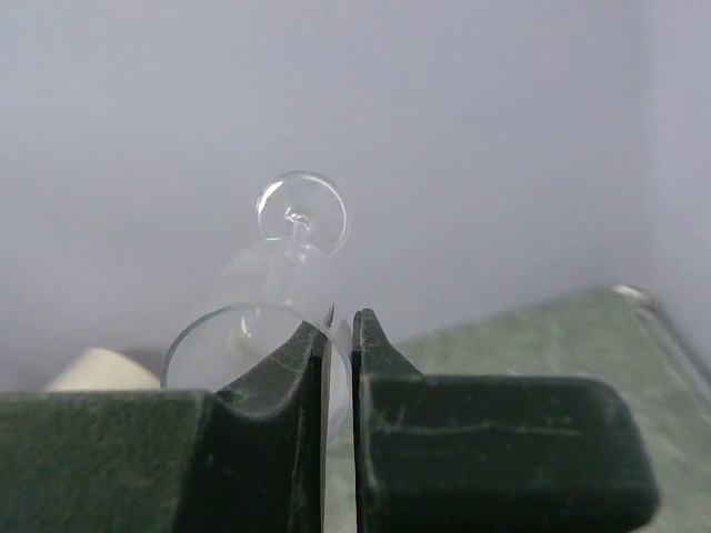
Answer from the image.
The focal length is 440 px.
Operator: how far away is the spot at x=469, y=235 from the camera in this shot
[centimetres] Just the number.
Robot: 71.2
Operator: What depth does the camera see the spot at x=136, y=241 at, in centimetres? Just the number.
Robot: 71.6
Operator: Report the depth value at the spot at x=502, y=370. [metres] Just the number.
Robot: 0.720
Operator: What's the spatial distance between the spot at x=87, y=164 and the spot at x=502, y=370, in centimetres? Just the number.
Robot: 71.7
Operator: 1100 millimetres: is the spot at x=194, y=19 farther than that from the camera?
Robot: No
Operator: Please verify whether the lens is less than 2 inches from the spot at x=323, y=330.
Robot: No
